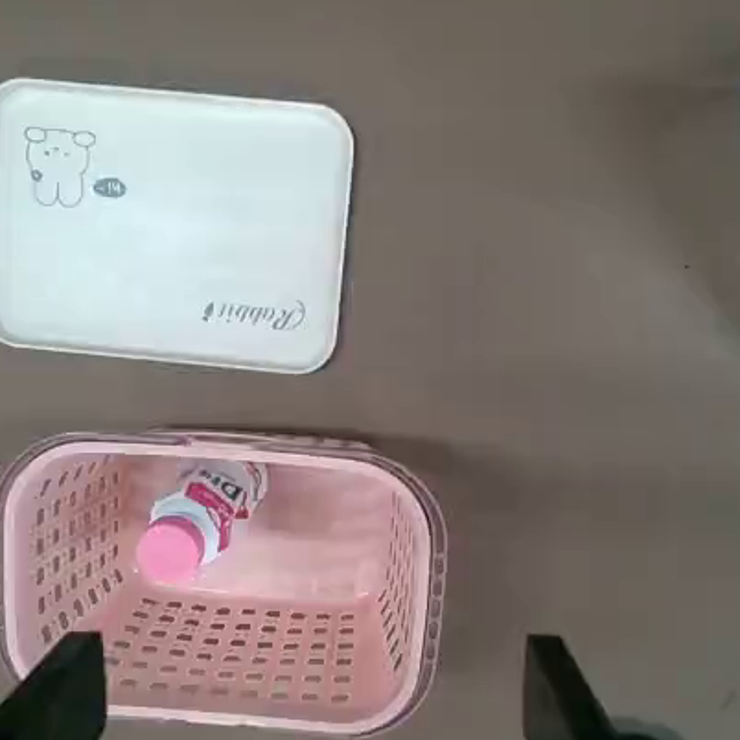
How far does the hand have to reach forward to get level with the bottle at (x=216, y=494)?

~13.2 inches

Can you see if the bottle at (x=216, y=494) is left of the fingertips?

yes

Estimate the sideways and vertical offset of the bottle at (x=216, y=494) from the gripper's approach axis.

left 3.7 inches, down 1.9 inches

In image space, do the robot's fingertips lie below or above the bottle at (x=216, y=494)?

below

